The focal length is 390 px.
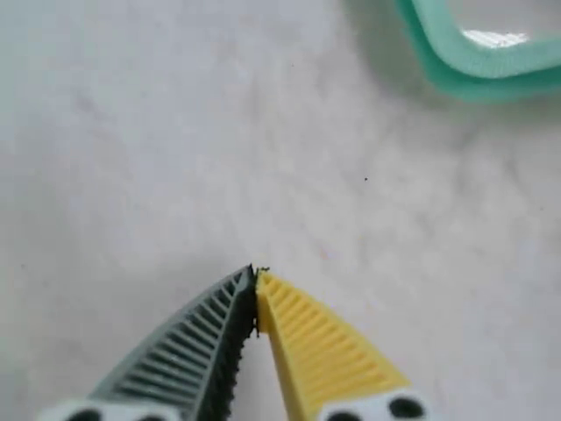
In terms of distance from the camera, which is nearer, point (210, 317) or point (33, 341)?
point (210, 317)

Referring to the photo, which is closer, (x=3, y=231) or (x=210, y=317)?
(x=210, y=317)

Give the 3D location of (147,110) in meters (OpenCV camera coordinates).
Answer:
(-0.070, -0.053, 0.207)

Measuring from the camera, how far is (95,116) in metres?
0.211

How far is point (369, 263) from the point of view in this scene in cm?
18.2

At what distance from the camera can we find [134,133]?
20.6cm

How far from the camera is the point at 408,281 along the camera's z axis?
0.178 meters

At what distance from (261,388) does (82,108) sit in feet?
0.556

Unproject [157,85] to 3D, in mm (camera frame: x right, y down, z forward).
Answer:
(-65, -67, 208)

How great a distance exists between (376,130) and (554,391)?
0.440 feet

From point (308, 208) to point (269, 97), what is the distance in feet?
0.197

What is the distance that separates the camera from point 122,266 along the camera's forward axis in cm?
19.6

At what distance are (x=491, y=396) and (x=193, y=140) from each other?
7.02 inches

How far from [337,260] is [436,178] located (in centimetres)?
5.9

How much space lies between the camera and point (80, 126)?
0.693 feet

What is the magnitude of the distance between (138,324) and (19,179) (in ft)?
0.327

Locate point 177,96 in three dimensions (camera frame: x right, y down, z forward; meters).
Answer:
(-0.054, -0.061, 0.206)

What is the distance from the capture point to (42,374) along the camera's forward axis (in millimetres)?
193

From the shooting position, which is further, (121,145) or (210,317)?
(121,145)

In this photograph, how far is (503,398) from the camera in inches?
6.50

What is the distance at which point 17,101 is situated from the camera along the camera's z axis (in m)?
0.215
